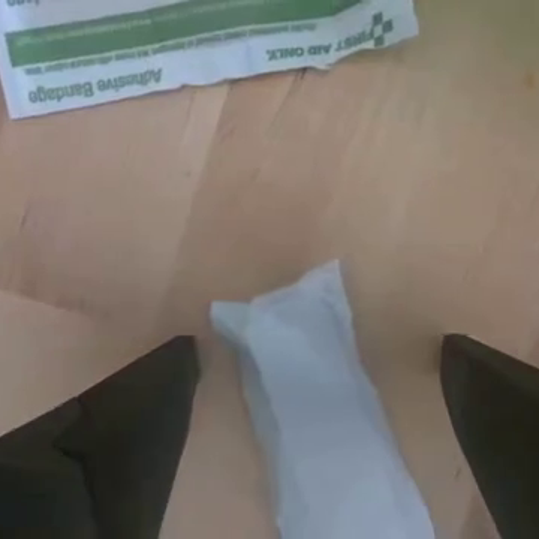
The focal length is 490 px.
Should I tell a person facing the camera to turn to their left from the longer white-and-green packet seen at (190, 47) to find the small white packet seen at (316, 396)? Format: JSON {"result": "yes"}
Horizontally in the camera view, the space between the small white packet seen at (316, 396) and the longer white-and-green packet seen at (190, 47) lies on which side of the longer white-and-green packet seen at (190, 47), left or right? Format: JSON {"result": "right"}
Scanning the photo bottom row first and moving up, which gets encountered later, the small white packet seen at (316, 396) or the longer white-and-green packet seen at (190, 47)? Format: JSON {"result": "the longer white-and-green packet"}
